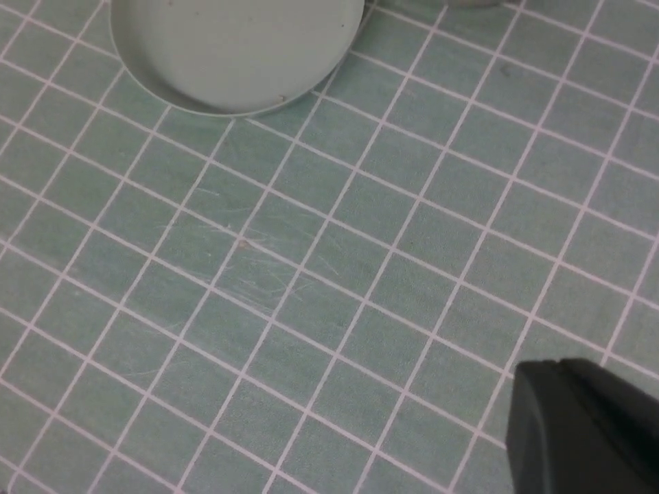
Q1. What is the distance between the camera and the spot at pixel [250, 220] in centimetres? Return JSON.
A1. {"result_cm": 43.3}

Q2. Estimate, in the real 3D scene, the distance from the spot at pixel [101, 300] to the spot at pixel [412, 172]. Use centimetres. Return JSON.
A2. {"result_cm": 23.3}

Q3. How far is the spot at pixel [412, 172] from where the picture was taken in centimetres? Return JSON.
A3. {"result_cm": 43.4}

